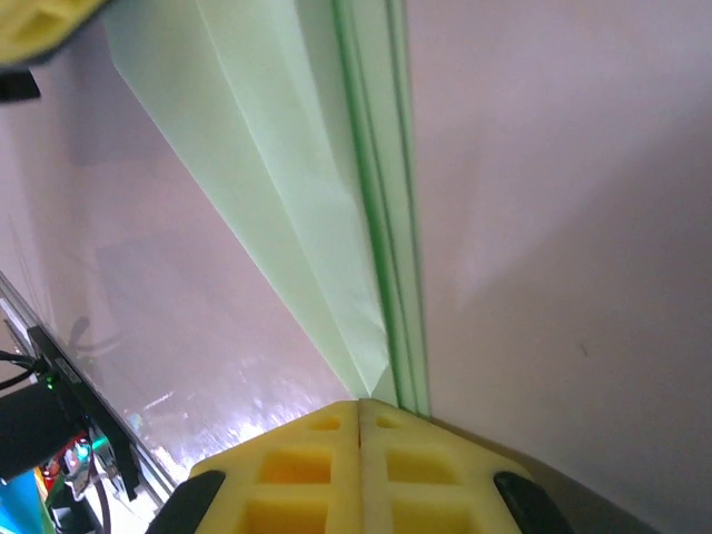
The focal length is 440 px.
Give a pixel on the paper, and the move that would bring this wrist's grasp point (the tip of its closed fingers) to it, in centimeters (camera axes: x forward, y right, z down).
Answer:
(312, 188), offset (-1.3, -0.9, -4.8)

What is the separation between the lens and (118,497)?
0.398 meters

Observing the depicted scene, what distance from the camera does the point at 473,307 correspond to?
2.70 inches

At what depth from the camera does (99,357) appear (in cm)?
27.1

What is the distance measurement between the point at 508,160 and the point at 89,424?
1.269ft

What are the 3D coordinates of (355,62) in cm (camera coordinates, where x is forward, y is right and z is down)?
(6.7, 0.0, -3.1)

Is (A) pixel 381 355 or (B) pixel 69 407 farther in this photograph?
(B) pixel 69 407

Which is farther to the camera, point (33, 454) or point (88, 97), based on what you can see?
point (33, 454)

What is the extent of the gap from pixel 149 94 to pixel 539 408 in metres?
0.119

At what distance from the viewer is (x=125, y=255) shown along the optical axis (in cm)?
17.5

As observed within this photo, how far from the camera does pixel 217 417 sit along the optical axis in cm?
16.3

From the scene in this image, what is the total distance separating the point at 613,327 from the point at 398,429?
0.129 feet

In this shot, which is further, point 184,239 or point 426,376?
point 184,239

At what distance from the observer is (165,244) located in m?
0.143

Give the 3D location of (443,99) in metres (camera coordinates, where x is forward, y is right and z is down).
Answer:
(0.061, 0.012, -0.023)

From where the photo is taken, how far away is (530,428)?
6.9 cm

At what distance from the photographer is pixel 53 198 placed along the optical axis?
22.2 centimetres
